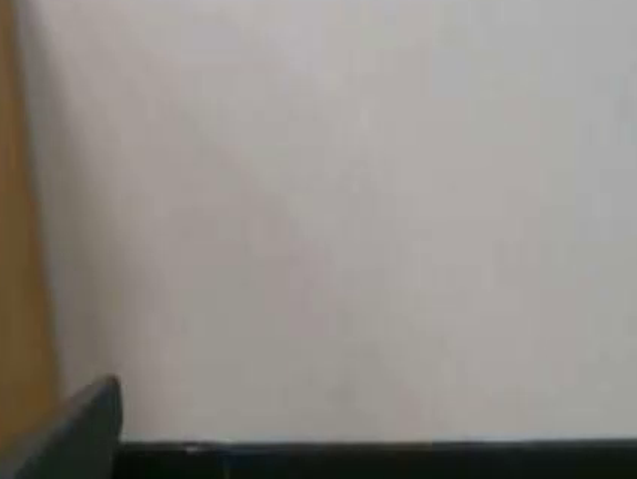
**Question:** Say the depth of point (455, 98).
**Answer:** 0.646 meters.

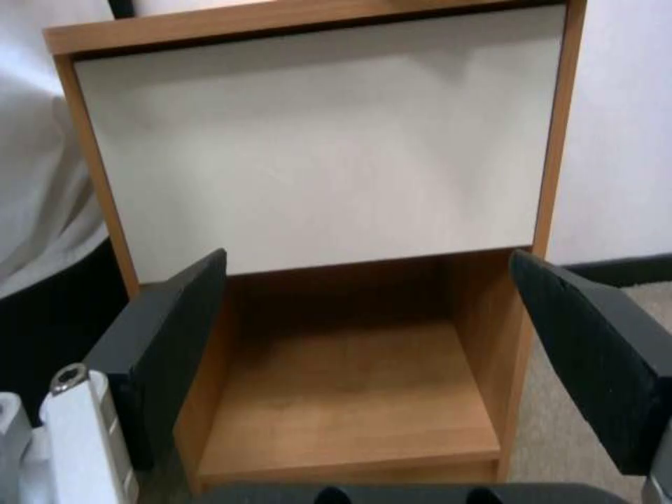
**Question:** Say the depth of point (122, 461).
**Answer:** 0.069 meters.

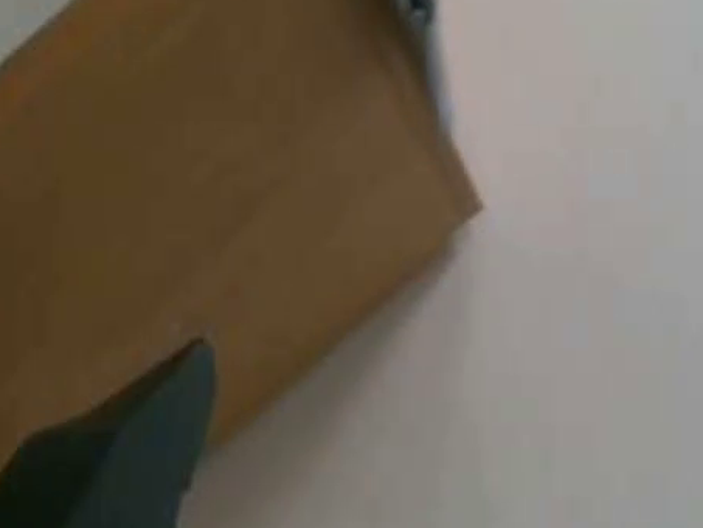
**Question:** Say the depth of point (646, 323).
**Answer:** 0.487 meters.

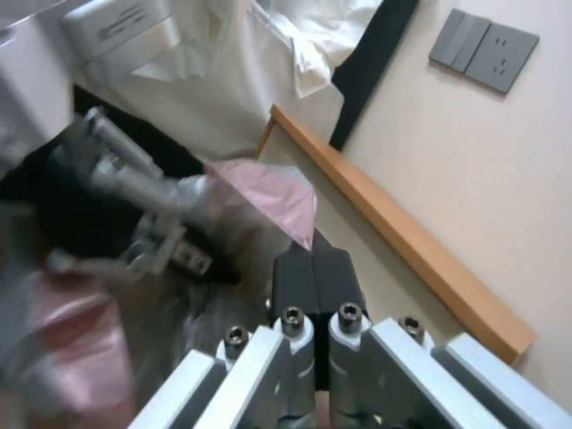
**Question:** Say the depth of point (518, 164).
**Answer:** 0.524 meters.

